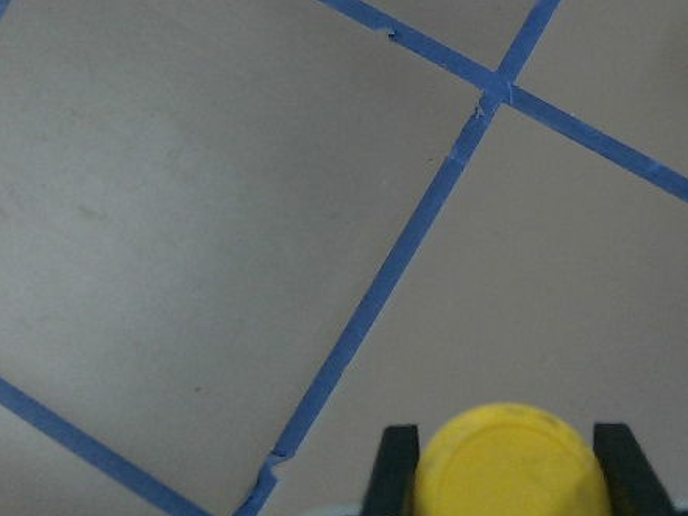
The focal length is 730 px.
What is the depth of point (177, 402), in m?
0.336
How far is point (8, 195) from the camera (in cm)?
35.1
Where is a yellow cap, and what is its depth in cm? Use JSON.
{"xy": [512, 508], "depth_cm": 13.4}
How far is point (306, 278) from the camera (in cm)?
33.9
